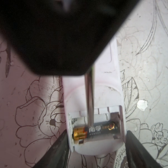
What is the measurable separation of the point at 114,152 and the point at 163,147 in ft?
0.18

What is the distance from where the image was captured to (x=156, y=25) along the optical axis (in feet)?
0.32

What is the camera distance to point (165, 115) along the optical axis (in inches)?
3.78

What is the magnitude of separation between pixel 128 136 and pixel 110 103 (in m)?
0.03

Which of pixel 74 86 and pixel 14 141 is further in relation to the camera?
pixel 14 141

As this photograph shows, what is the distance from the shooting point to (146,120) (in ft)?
0.32

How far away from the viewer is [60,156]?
2.98 inches

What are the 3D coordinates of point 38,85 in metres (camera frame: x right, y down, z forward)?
(-0.047, 0.001, 0.108)

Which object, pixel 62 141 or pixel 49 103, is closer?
pixel 62 141

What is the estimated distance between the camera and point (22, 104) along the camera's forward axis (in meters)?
0.11

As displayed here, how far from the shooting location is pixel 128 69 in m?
0.10

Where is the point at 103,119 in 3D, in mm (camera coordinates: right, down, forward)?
(21, 36, 99)

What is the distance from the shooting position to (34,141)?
0.356ft

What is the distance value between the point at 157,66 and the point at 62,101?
11.3 cm

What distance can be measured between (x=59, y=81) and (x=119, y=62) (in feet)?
0.23

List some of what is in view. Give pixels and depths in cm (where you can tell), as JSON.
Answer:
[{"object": "screwdriver shaft", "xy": [90, 98]}, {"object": "batteries", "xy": [96, 130], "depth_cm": 9.4}, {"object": "white remote control", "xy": [106, 96], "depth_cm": 8.4}]

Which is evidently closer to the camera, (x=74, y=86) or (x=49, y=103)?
(x=74, y=86)

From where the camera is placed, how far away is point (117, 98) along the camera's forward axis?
8.3cm
